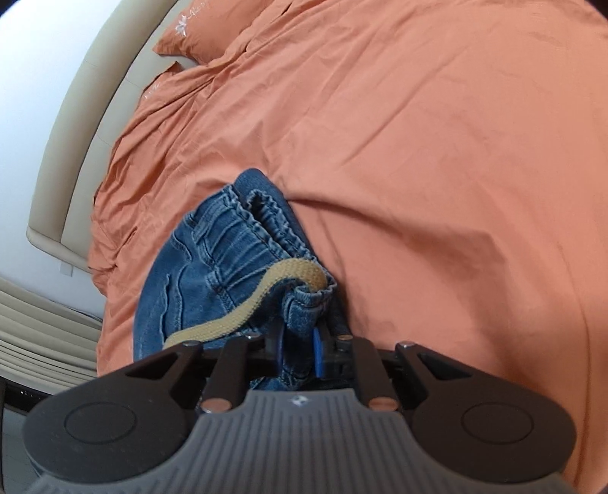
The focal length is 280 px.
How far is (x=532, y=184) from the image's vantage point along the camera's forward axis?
9.6cm

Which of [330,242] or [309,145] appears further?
[309,145]

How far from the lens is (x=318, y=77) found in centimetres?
26.4

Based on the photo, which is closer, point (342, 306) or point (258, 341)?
point (258, 341)

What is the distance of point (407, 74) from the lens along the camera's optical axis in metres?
0.18

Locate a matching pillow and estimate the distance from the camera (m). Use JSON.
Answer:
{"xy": [197, 34], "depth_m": 0.703}

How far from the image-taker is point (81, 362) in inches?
45.48

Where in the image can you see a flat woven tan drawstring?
(243, 315)

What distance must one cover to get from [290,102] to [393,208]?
20.7 centimetres

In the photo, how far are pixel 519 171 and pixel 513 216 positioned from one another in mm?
25

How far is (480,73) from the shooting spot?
0.425 feet

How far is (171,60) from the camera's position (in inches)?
32.96

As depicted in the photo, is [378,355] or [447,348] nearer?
[378,355]

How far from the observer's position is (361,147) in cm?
18.8

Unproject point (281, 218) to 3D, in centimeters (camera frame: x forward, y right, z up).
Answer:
(19.6, -1.5, 2.5)

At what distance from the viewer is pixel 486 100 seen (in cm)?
12.3

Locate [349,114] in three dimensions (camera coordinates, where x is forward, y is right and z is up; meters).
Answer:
(0.212, 0.038, 0.116)

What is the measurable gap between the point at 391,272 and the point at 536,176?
9.3cm

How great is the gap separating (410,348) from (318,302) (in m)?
0.05

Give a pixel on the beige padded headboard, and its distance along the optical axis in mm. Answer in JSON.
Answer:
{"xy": [87, 103], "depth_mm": 822}
